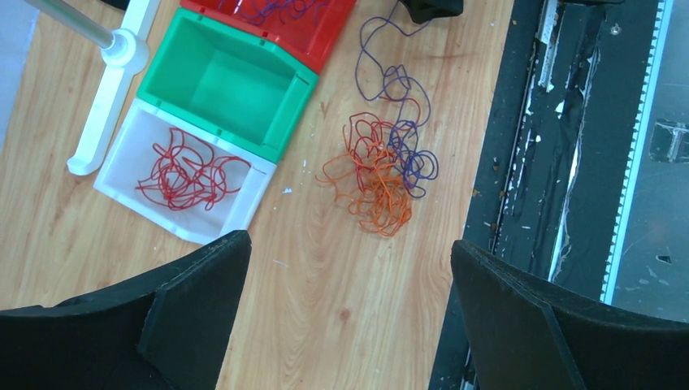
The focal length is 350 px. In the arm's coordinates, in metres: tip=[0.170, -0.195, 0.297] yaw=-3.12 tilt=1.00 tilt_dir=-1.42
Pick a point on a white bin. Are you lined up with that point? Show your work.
White bin: pixel (248, 203)
Spot straight below the gripper: (398, 240)
Gap right in the picture ~ -0.177 m
Gap up in the picture ~ 0.041 m
Picture right, in the arm's axes = (cos(yaw), sin(yaw)) = (cos(-3.12), sin(-3.12)) = (-1.000, -0.022)
Picture up, in the arm's axes = (-sin(yaw), cos(yaw)) = (0.022, -1.000)
Move = gap right * picture right + gap up * picture up = -0.177 * (-1.000, -0.022) + 0.041 * (0.022, -1.000) = (0.178, -0.037) m
New position = tip + move = (0.170, -0.195) + (0.178, -0.037) = (0.348, -0.232) m
Length of the move = sqrt(0.178**2 + (-0.037)**2) = 0.182 m
Lined up (within 0.02 m)? 0.182 >= 0.02, so no
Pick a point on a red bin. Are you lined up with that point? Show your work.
Red bin: pixel (325, 41)
Spot straight below the gripper: (398, 240)
Gap right in the picture ~ -0.085 m
Gap up in the picture ~ 0.239 m
Picture right, in the arm's axes = (cos(yaw), sin(yaw)) = (cos(-3.12), sin(-3.12)) = (-1.000, -0.022)
Picture up, in the arm's axes = (-sin(yaw), cos(yaw)) = (0.022, -1.000)
Move = gap right * picture right + gap up * picture up = -0.085 * (-1.000, -0.022) + 0.239 * (0.022, -1.000) = (0.090, -0.237) m
New position = tip + move = (0.170, -0.195) + (0.090, -0.237) = (0.260, -0.432) m
Length of the move = sqrt(0.090**2 + (-0.237)**2) = 0.254 m
Lined up (within 0.02 m)? 0.254 >= 0.02, so no
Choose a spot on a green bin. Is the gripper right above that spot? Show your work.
Green bin: pixel (288, 114)
Spot straight below the gripper: (398, 240)
Gap right in the picture ~ -0.128 m
Gap up in the picture ~ 0.150 m
Picture right, in the arm's axes = (cos(yaw), sin(yaw)) = (cos(-3.12), sin(-3.12)) = (-1.000, -0.022)
Picture up, in the arm's axes = (-sin(yaw), cos(yaw)) = (0.022, -1.000)
Move = gap right * picture right + gap up * picture up = -0.128 * (-1.000, -0.022) + 0.150 * (0.022, -1.000) = (0.131, -0.147) m
New position = tip + move = (0.170, -0.195) + (0.131, -0.147) = (0.301, -0.342) m
Length of the move = sqrt(0.131**2 + (-0.147)**2) = 0.197 m
Lined up (within 0.02 m)? 0.197 >= 0.02, so no
